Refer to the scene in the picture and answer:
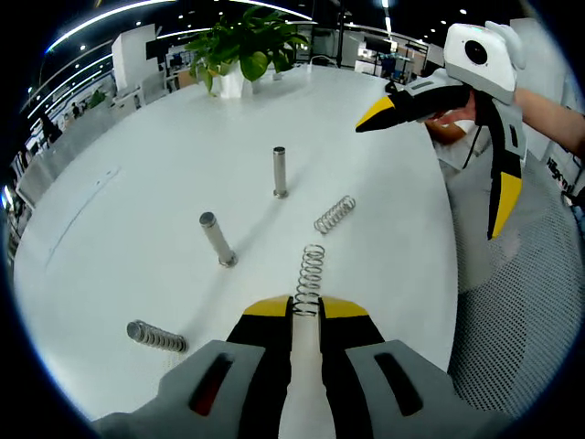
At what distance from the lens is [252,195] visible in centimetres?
22.0

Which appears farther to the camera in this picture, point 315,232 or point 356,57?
point 356,57

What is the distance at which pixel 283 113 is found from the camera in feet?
1.310

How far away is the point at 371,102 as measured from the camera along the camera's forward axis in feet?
1.738

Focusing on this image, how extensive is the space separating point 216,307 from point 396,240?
0.183 meters

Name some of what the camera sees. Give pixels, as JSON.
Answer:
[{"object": "potted plant", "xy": [243, 50]}]

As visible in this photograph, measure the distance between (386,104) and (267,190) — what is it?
0.163 m

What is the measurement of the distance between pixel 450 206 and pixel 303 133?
0.907 ft

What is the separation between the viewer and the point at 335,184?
0.781 feet

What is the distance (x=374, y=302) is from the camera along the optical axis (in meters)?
0.143

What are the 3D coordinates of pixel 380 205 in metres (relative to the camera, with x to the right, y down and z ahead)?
(0.097, -0.010, 0.218)

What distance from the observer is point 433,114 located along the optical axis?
0.483 feet

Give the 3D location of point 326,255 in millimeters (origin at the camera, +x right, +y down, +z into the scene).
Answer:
(24, 38, 172)

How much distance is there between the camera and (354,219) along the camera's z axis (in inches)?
7.96

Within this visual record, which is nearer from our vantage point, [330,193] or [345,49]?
[330,193]

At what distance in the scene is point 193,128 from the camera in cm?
35.7

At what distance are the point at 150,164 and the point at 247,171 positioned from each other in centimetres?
20.6

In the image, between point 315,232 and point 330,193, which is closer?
point 315,232
